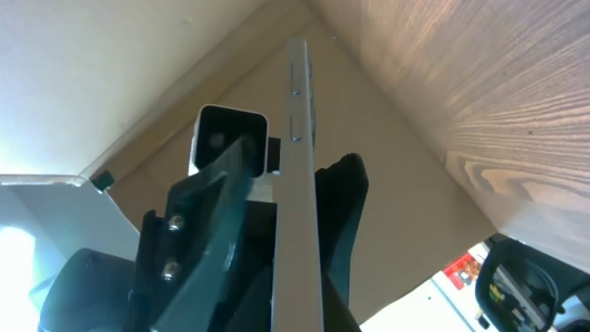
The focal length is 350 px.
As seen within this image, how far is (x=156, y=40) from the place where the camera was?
0.70m

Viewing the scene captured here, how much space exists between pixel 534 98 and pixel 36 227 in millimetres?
2921

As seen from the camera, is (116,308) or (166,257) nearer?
(166,257)

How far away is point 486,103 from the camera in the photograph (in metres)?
0.42

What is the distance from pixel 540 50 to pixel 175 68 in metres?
0.74

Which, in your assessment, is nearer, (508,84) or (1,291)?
(508,84)

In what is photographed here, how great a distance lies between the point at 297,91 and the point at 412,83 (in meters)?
0.52

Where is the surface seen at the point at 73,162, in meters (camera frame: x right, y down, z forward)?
(-0.557, -0.010, 0.878)

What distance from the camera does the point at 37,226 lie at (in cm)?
241.6

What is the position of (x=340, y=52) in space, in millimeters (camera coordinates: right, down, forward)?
(104, -263, 807)

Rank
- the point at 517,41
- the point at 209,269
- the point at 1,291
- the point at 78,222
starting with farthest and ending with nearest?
the point at 78,222
the point at 1,291
the point at 517,41
the point at 209,269

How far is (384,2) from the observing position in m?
0.46

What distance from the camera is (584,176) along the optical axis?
0.35 metres

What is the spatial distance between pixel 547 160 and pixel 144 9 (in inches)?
25.51

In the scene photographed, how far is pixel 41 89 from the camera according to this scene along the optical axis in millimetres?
607

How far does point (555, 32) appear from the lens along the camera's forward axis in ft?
0.81

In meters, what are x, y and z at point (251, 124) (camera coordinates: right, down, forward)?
(-0.026, -0.025, 0.210)

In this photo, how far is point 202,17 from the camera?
73.5 cm

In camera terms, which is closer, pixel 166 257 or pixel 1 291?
pixel 166 257

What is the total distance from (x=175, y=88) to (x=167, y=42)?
15.6 cm

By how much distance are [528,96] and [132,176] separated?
89.2 centimetres

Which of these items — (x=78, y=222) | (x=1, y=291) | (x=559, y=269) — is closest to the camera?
(x=559, y=269)

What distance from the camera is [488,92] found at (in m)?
0.39
